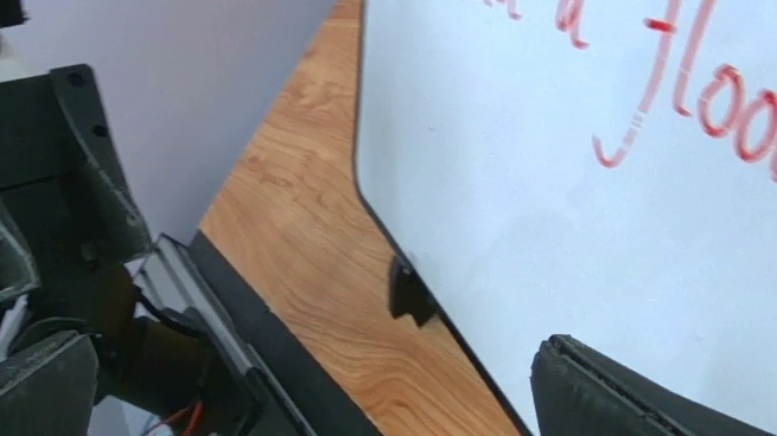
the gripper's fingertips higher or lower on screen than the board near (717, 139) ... lower
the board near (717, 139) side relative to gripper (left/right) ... right
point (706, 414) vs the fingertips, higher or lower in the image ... lower
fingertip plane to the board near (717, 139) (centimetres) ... 5
